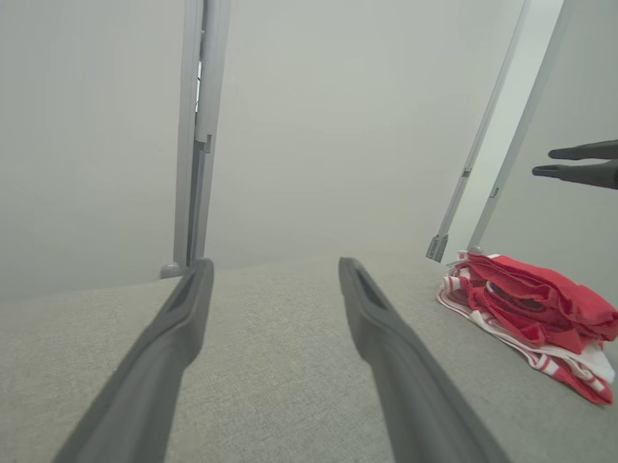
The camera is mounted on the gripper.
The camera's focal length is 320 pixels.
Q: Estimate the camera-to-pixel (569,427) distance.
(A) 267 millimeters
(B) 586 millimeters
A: (A)
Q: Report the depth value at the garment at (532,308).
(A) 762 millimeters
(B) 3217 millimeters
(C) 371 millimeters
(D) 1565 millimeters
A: (C)
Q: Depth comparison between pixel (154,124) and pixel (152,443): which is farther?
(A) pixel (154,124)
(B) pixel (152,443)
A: (A)
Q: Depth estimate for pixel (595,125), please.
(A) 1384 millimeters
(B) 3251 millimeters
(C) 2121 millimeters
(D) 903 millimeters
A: (D)
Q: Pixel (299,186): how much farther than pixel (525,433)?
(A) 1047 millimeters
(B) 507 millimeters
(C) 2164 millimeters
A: (B)
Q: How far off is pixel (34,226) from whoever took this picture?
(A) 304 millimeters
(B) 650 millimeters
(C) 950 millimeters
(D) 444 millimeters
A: (D)
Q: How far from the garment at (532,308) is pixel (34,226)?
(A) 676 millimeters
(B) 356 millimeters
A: (A)
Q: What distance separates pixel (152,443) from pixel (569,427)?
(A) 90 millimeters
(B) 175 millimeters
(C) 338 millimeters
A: (C)
